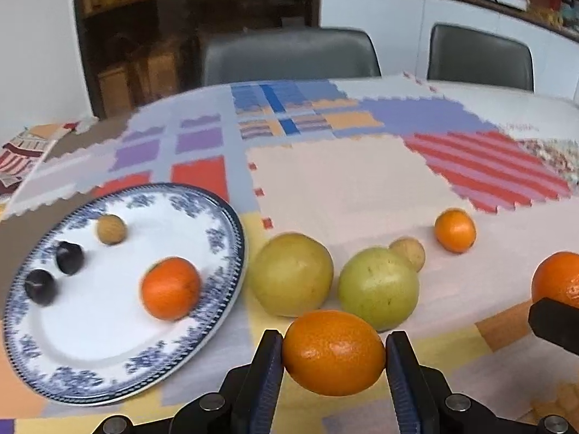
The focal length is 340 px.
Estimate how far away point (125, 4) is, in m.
0.726
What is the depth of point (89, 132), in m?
0.441
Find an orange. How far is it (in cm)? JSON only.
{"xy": [333, 352], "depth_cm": 10.8}
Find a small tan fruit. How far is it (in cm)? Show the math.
Location: (412, 244)
Edges: (397, 239), (424, 262)
Size in pixels = sqrt((424 - 397)^2 + (262 - 239)^2) = 35 px
Real size ≈ 2.5 cm
Distance = focal length * real size / size in pixels = 340 * 2.5 / 35 = 24.3 cm
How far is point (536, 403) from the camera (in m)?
0.164
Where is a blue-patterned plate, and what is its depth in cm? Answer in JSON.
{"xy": [93, 348], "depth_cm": 17.3}
